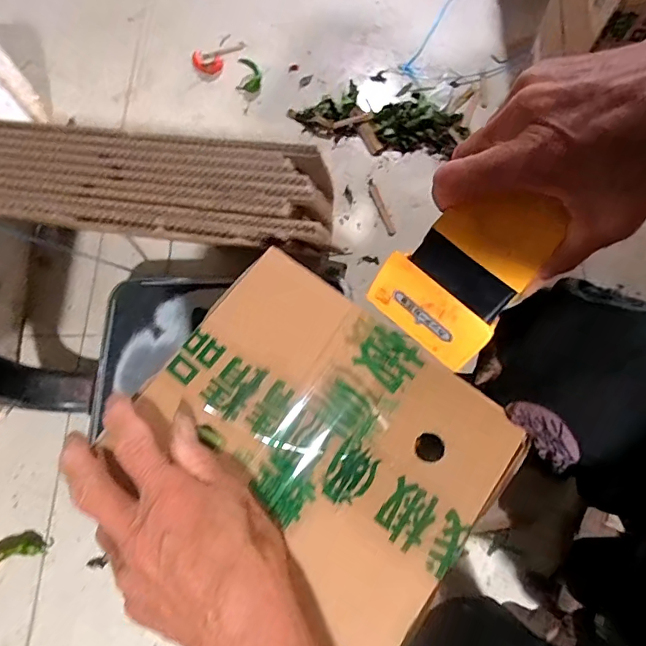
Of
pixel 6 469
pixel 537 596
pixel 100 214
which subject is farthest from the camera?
pixel 6 469

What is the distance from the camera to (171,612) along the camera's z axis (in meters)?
0.224

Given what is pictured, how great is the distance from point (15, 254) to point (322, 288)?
1.969 ft

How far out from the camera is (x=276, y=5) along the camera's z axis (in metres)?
0.826

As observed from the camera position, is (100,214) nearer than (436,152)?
Yes

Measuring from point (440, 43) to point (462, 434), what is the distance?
79.1cm

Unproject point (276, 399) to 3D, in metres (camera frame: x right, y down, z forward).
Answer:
(-0.029, 0.049, 0.287)

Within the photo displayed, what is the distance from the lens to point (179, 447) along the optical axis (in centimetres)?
25.8

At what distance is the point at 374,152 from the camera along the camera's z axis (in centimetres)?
76.9

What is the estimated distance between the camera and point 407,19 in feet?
2.710

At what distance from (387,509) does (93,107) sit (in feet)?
2.959

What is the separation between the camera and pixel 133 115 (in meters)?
0.816

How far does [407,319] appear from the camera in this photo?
0.235 meters

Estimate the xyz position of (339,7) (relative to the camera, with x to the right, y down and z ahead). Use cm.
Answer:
(3.0, -57.7, 83.1)

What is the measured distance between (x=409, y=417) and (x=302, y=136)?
2.131ft

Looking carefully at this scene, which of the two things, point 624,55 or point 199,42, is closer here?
point 624,55

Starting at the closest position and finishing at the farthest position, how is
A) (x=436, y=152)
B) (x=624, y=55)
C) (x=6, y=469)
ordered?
(x=624, y=55) < (x=6, y=469) < (x=436, y=152)

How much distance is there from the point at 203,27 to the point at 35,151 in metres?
0.611

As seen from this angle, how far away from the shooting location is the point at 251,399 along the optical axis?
0.288 m

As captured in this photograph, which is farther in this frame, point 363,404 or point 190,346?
point 190,346

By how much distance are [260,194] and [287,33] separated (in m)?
0.606

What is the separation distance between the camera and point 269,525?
0.253 m

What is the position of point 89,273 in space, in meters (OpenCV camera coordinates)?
(-0.359, -0.077, 0.699)
